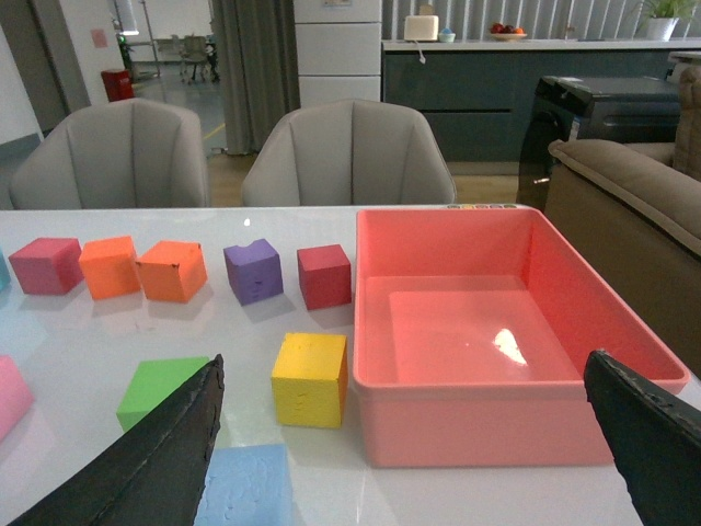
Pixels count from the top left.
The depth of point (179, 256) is 58 cm.
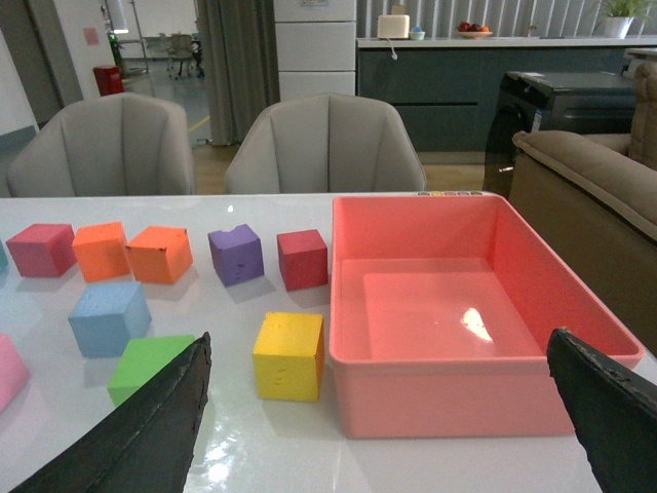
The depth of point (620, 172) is 112 cm.
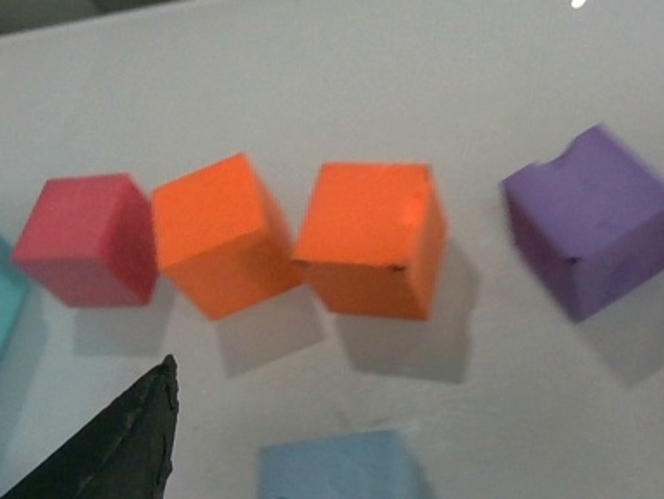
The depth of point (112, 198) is 42 cm.
